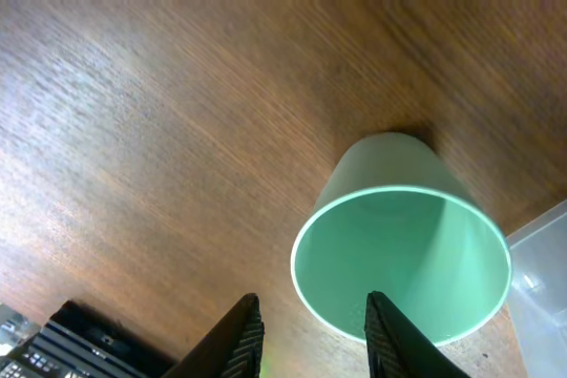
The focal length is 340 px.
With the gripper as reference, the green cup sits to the right.
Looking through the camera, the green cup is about 18cm away.
